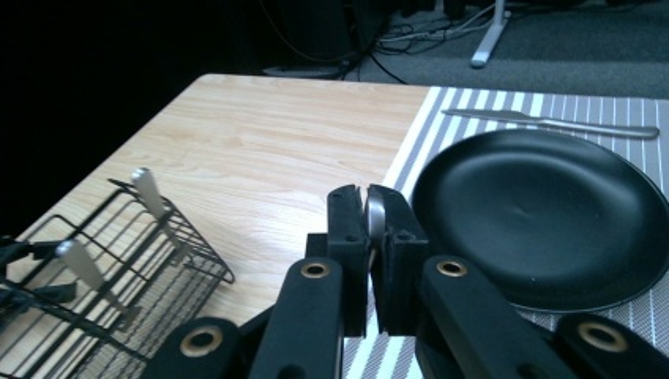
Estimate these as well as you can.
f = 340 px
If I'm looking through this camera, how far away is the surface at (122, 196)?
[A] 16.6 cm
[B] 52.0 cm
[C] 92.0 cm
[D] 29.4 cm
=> B
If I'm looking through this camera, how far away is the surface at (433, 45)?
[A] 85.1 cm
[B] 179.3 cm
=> B
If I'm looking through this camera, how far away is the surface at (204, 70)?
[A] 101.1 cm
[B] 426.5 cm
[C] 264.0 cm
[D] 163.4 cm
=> D
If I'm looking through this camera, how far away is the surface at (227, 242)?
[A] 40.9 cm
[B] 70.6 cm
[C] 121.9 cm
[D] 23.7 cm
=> A
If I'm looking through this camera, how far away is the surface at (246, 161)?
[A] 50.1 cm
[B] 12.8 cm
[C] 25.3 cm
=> A
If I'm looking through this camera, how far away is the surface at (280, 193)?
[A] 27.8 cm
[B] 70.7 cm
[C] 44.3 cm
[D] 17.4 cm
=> C
